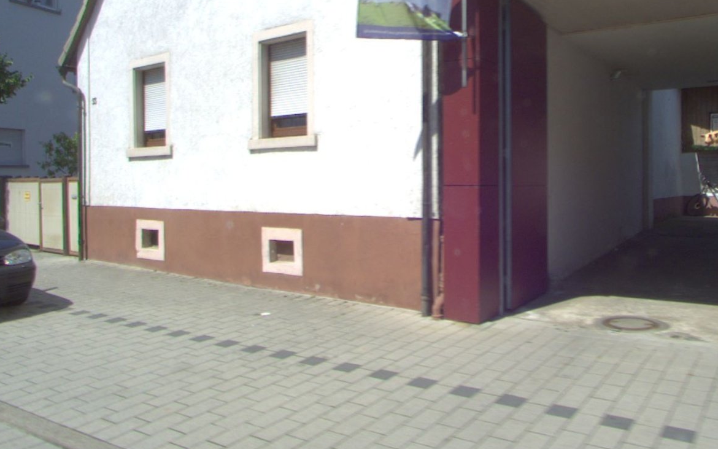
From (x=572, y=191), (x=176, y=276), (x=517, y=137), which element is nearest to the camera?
(x=517, y=137)

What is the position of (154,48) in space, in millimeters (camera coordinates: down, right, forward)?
(-2750, -3284, 9970)

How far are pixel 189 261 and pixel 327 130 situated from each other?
11.2 feet

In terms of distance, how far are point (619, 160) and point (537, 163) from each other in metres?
5.12

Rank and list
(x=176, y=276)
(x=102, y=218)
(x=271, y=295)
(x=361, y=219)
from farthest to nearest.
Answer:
(x=102, y=218) > (x=176, y=276) > (x=271, y=295) > (x=361, y=219)

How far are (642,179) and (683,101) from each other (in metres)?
6.44

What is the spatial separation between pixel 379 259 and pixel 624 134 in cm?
717

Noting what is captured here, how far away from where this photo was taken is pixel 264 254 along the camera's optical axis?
834cm

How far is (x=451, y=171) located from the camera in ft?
20.4

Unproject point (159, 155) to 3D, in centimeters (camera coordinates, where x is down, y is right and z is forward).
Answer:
(-108, -316, 996)

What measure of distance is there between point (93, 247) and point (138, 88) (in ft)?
9.96

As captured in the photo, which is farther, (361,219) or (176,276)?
(176,276)

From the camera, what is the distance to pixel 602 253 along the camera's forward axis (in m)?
10.5

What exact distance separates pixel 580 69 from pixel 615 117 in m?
2.43

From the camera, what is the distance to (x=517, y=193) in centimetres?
662

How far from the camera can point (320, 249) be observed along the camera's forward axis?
7684 millimetres

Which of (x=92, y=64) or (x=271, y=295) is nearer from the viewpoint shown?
(x=271, y=295)

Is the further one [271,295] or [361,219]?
[271,295]

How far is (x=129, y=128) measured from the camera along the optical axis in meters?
10.6

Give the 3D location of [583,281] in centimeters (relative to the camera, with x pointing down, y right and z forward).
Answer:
(79, 324, 846)

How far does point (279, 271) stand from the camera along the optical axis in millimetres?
8226

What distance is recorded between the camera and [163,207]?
9950 mm

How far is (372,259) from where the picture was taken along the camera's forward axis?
23.3ft
